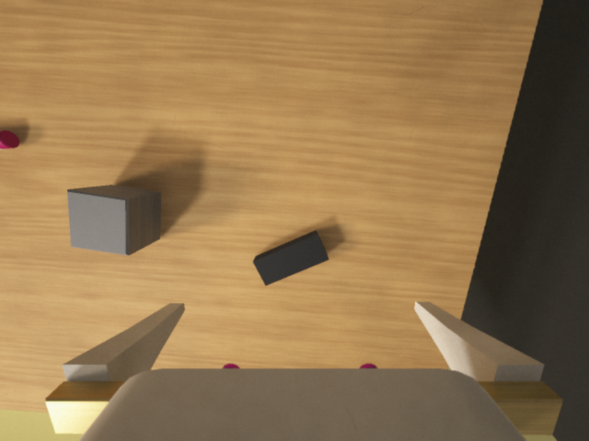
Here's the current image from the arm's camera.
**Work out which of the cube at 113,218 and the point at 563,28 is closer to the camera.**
the cube at 113,218

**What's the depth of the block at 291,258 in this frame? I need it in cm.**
22.0 centimeters

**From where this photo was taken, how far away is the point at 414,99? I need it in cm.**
20.1 centimeters

